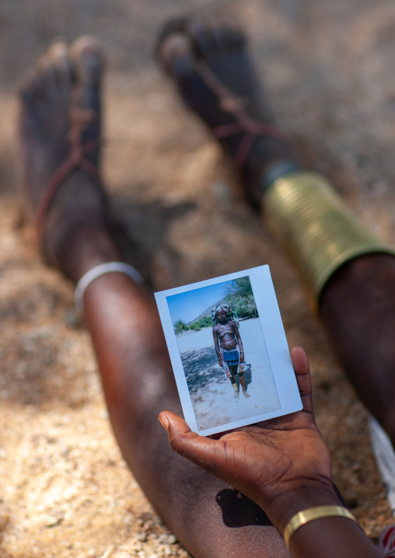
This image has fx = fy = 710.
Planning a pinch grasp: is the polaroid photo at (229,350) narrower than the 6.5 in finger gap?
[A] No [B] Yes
[B]

